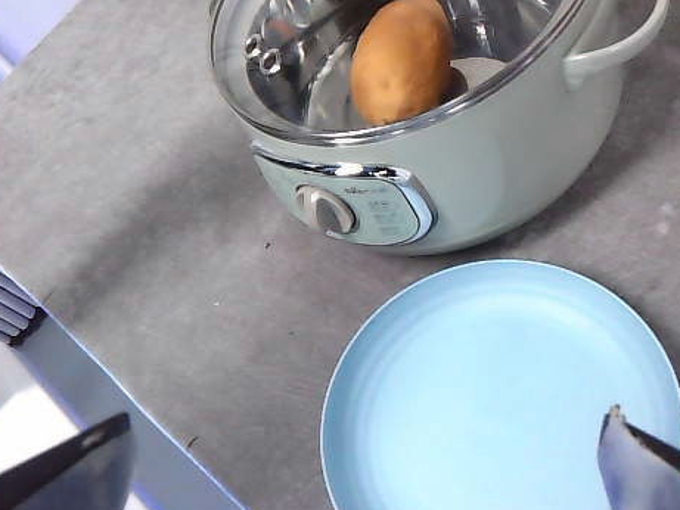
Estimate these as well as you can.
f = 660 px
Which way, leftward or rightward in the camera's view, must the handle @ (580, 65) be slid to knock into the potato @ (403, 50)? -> leftward
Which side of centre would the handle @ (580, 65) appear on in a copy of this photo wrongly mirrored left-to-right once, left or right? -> left
